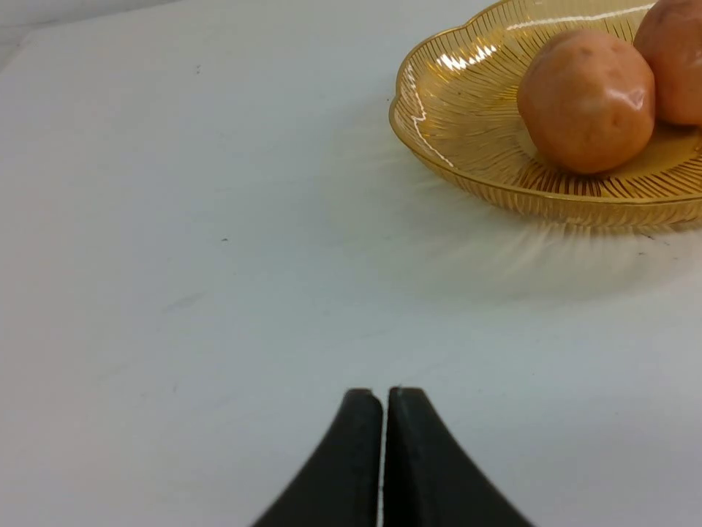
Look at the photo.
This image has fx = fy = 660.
**Need to know if the surface at (642, 110) is further from the camera than the surface at (44, 256).**
No.

**Need to know if the surface at (483, 305) is further from the camera than the surface at (161, 293).**
No.

**Report the depth value at the surface at (416, 267). Use cm. Just the number.**
33.3

**Give the depth of the surface at (296, 327) relative to the camera. Use cm. Just the number.**
31.7

**What's the z-distance of the surface at (303, 361) from the camera? Use cm. Just the number.**
30.0

**Distance between the surface at (416, 267) and the surface at (303, 361) please
Use cm. Just the number.**
7.7

